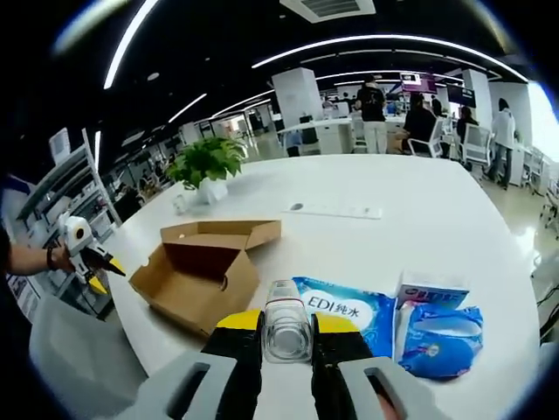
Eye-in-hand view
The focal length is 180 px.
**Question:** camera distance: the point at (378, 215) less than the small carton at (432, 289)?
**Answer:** No.

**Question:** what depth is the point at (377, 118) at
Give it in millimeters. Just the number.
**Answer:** 2089

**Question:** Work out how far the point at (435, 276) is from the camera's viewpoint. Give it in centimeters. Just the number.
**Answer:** 19.3

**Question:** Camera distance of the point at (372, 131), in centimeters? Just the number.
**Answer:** 224.9

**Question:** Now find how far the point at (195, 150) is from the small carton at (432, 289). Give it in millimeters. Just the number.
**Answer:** 828

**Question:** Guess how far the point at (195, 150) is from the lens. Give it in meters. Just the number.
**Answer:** 0.639

